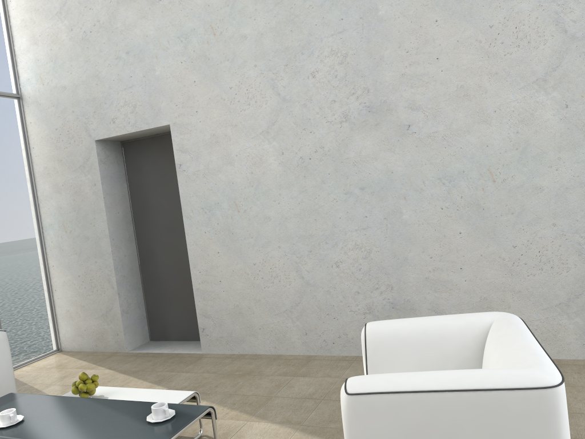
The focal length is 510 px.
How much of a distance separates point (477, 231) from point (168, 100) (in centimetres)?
283

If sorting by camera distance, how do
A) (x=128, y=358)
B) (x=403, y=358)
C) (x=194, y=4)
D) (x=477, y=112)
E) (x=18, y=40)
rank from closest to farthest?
(x=403, y=358) < (x=477, y=112) < (x=194, y=4) < (x=128, y=358) < (x=18, y=40)

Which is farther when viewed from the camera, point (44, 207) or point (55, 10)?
point (44, 207)

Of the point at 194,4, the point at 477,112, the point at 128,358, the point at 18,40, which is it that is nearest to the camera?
the point at 477,112

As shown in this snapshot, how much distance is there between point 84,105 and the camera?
491 cm

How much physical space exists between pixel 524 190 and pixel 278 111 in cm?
193

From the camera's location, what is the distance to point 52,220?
5.25m

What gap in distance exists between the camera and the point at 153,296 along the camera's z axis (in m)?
5.26

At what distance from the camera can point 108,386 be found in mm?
4086

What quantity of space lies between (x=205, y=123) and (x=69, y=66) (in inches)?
65.5

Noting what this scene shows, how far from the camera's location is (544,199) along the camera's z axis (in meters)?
3.39

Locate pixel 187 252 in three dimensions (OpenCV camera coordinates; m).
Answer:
(-1.04, 0.33, 5.02)

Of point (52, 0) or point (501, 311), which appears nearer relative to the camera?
point (501, 311)

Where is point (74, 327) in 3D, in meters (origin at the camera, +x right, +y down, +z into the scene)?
(-2.27, 1.13, 5.28)

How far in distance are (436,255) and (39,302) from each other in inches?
158

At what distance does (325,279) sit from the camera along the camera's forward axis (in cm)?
408

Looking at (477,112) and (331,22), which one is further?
(331,22)

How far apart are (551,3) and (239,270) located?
3.02m

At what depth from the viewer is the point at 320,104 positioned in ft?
13.0

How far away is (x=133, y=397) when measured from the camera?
3.00 metres

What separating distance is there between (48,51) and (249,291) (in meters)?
3.14

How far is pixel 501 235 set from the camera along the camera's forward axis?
3516 millimetres

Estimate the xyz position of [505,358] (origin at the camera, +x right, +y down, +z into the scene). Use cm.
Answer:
(76, 49, 179)
